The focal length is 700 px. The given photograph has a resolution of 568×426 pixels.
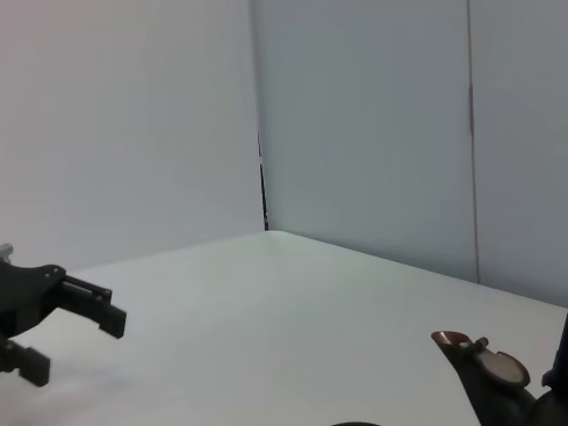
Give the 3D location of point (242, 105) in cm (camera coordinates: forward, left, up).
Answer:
(100.1, 6.0, 15.4)

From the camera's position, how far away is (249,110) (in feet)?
3.31

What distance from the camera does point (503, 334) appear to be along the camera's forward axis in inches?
23.24

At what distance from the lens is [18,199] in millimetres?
843

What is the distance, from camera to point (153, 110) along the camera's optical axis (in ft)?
3.03

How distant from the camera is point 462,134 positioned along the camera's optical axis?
2.392 ft

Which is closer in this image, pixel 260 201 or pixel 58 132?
pixel 58 132

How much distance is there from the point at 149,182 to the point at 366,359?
1.551 ft

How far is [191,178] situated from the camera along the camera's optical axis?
968mm

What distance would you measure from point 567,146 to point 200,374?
37.7 cm

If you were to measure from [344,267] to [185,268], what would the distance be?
0.643 ft

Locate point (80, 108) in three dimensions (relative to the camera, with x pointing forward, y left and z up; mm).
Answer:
(868, 251, 129)

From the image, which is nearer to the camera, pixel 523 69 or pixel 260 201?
pixel 523 69

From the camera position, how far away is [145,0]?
897 mm

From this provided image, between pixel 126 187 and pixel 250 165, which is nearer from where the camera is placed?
pixel 126 187

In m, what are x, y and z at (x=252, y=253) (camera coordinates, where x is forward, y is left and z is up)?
(0.916, 0.041, -0.053)

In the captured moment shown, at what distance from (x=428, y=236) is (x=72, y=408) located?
445mm

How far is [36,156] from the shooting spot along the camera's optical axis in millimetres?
846

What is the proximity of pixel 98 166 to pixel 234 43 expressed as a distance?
259 millimetres

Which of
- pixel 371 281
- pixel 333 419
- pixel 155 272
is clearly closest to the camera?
pixel 333 419

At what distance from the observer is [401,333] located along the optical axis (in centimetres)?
60.8

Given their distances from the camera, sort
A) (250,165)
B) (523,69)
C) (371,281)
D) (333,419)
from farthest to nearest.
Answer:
(250,165)
(371,281)
(523,69)
(333,419)

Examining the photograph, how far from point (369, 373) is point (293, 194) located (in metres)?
0.49
